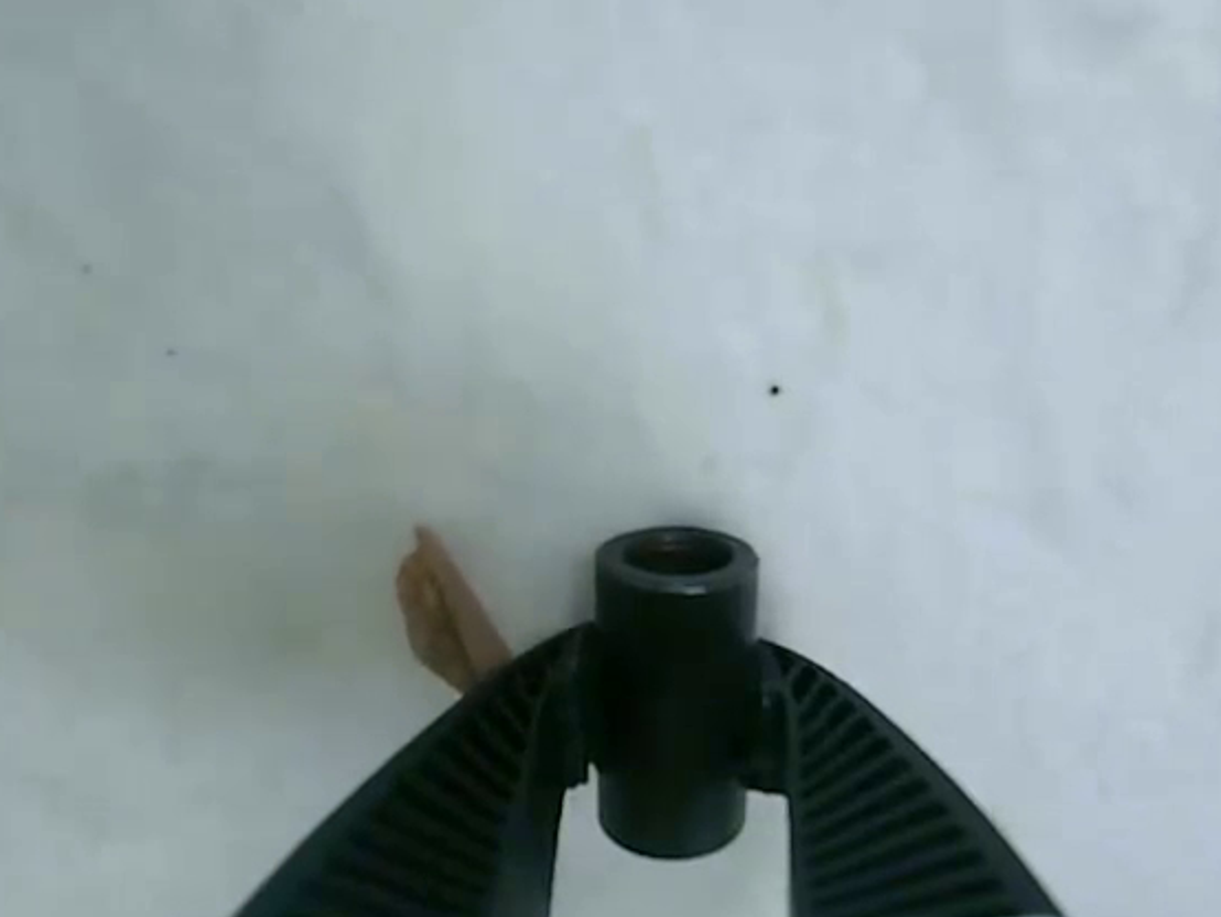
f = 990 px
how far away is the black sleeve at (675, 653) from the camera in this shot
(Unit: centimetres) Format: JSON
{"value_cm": 10.5}

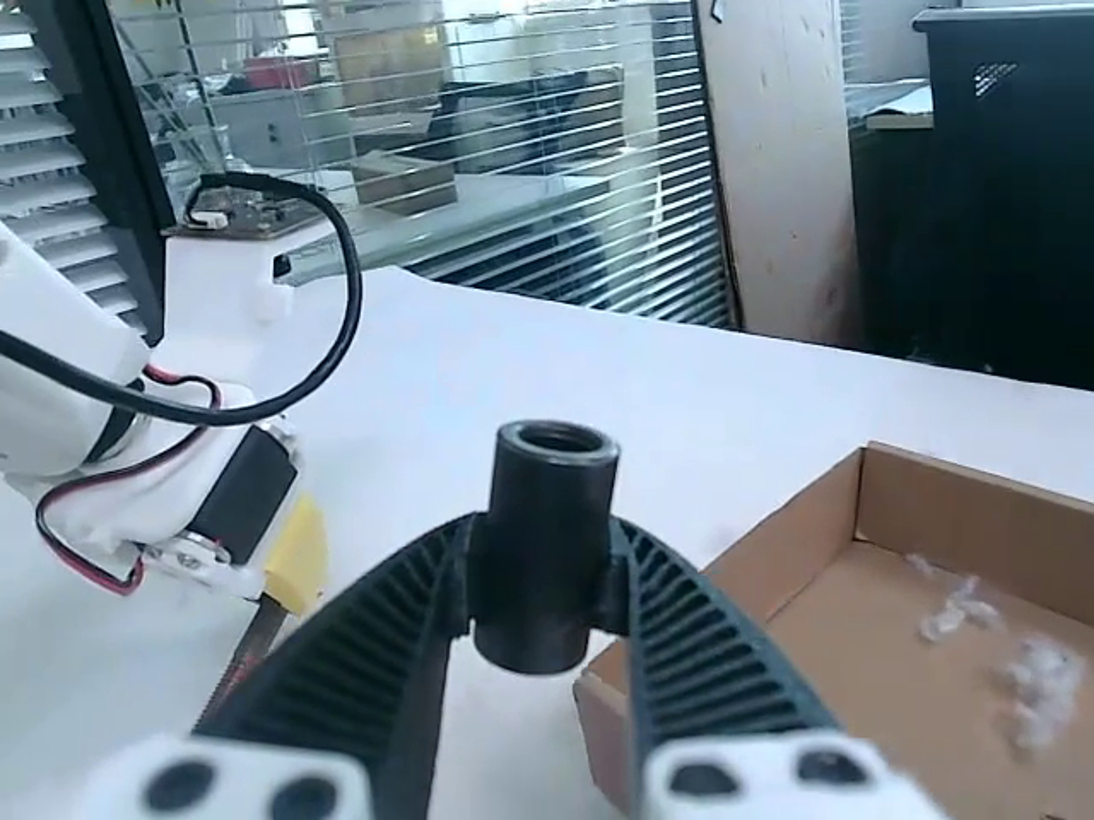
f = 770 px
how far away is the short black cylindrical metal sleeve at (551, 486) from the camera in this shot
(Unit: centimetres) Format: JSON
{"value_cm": 10.4}

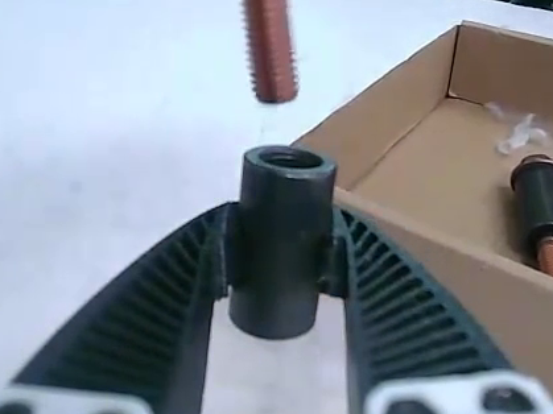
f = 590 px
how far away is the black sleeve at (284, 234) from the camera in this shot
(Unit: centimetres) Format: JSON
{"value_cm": 11.6}

